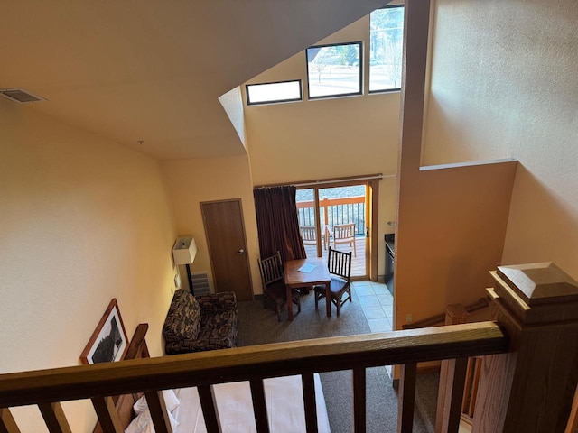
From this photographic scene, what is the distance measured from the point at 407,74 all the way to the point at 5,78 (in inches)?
111

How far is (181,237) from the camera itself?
17.5ft

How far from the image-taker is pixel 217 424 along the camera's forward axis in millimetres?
822

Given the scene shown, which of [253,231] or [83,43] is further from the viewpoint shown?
[253,231]

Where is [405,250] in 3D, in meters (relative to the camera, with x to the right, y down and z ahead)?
(1.23, 0.36, 3.41)

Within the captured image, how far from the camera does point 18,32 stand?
4.06 ft

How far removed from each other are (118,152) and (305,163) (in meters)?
2.86

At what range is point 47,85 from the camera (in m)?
1.74

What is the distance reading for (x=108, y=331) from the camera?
108 inches

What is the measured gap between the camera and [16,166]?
188 centimetres

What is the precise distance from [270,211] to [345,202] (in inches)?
55.1

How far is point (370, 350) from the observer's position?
0.68 metres

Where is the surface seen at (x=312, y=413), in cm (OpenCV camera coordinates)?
(6, 50, 82)

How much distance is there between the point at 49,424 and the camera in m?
0.74

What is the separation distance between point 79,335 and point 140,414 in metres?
1.02

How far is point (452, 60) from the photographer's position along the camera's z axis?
14.0 ft

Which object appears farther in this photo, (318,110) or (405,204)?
(318,110)

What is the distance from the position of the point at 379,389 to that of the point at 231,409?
1.88 m

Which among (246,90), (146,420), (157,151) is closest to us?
(146,420)

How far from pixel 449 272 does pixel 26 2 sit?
3.83 meters

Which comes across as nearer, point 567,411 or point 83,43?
point 567,411

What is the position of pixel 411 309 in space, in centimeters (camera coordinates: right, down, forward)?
(138, 106, 366)

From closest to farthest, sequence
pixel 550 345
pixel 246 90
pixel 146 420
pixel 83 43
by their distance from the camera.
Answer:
pixel 550 345
pixel 83 43
pixel 146 420
pixel 246 90
